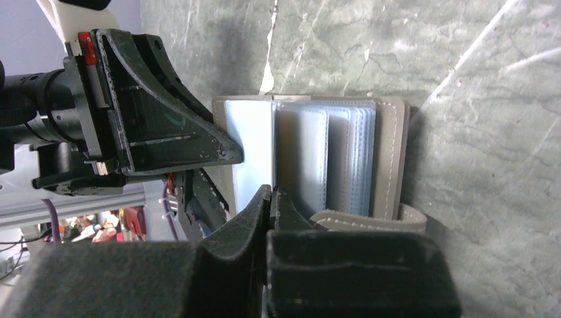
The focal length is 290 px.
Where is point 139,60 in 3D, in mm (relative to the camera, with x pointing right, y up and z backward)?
(-101, 67, -198)

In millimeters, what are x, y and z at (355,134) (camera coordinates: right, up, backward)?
(28, 9, -116)

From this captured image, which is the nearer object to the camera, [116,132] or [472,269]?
[472,269]

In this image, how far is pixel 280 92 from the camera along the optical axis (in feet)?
0.610

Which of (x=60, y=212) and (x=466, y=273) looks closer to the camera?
(x=466, y=273)

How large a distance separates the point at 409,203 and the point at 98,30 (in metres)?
0.211

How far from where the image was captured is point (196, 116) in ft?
0.664

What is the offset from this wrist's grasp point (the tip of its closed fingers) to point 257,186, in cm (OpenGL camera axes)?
(-1.3, -0.1, -4.2)

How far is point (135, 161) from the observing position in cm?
20.4

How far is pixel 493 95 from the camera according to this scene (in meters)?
0.089

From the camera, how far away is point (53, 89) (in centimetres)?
20.8

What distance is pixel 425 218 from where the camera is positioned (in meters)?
0.107

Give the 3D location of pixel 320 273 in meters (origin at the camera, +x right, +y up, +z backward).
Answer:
(0.004, -0.013, -0.032)

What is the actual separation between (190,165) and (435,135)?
0.164 meters

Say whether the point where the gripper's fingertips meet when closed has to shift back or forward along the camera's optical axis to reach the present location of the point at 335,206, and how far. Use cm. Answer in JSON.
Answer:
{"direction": "back", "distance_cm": 1.8}

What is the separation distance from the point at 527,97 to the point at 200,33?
0.290 m

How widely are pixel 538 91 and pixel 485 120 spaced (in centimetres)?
1.5

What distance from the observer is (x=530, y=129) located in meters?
0.082

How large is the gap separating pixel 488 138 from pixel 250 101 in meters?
0.126

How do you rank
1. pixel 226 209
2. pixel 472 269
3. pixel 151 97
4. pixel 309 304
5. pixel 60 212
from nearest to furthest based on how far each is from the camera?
pixel 309 304 → pixel 472 269 → pixel 151 97 → pixel 226 209 → pixel 60 212

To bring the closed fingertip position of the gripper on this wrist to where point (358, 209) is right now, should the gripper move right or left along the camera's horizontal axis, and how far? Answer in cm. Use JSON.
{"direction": "right", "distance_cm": 3.6}

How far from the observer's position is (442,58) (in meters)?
0.101

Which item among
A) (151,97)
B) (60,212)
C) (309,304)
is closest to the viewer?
(309,304)

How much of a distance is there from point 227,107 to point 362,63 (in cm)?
10.4

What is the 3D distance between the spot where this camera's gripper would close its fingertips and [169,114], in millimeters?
102

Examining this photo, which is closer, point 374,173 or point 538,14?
point 538,14

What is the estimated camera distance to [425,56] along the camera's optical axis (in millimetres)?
106
